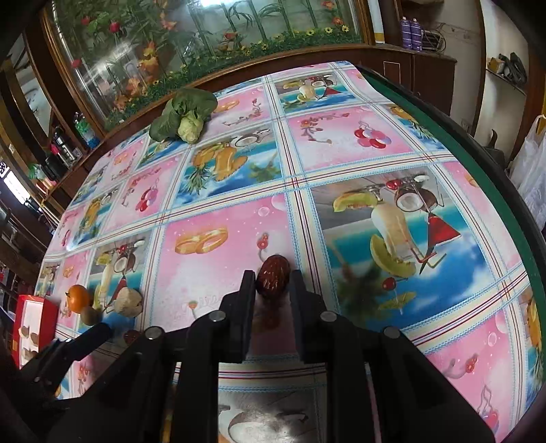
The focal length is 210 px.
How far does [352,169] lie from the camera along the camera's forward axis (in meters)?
0.18

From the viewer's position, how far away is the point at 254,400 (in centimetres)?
9.1

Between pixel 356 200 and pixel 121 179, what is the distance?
402 millimetres

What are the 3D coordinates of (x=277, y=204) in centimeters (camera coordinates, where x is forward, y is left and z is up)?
(17.5, -0.6, 1.7)

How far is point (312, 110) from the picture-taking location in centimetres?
27.0

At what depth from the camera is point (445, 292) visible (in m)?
0.09

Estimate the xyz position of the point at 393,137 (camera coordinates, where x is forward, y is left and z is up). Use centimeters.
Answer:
(19.3, -13.8, 9.9)

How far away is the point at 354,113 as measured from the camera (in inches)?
9.43

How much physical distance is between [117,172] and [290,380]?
48.3cm

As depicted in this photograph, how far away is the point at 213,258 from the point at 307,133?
17.8 cm

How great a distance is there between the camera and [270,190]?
0.19 m

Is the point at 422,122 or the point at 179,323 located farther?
the point at 422,122

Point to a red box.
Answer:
(34, 327)

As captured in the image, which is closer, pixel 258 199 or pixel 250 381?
pixel 250 381

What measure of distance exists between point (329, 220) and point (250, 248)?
2.46 inches

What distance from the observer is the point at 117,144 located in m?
1.07

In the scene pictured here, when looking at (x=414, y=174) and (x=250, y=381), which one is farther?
(x=414, y=174)

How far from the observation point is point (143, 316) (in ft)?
0.47
